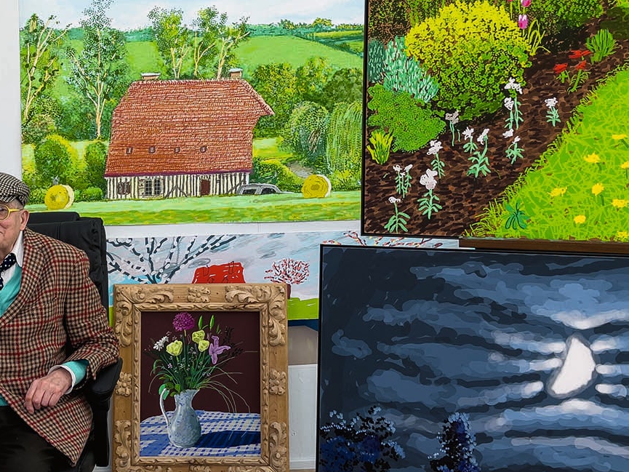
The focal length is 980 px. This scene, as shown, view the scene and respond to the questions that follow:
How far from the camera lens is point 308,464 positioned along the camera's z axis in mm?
4054

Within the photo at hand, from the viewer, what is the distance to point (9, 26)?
3.57 metres

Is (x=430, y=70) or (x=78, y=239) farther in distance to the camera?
(x=78, y=239)

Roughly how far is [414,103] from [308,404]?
67.5 inches

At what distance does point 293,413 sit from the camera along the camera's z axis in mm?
4026

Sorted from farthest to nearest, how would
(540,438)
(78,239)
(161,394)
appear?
(161,394), (78,239), (540,438)

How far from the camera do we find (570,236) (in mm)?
2614

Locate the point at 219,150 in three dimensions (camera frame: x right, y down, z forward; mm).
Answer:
(-380, -342, 3859)

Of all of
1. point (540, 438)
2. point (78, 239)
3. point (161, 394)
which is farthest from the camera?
point (161, 394)

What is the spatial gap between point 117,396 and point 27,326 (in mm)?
1092

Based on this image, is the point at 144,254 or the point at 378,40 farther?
the point at 144,254

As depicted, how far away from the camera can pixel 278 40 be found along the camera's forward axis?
3870 mm

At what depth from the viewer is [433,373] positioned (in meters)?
2.69

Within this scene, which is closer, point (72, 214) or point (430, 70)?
point (430, 70)

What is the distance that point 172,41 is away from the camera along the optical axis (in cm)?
376

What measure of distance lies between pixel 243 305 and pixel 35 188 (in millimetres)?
926

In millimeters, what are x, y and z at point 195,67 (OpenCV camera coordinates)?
(-470, -666, 3802)

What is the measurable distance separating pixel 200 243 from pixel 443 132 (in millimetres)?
1461

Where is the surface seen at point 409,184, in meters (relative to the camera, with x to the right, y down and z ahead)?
(0.25, -0.14, 2.73)

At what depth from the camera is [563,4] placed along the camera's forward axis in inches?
102

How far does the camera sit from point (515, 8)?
8.59ft

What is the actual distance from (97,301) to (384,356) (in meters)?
0.83

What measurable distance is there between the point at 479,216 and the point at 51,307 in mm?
1208
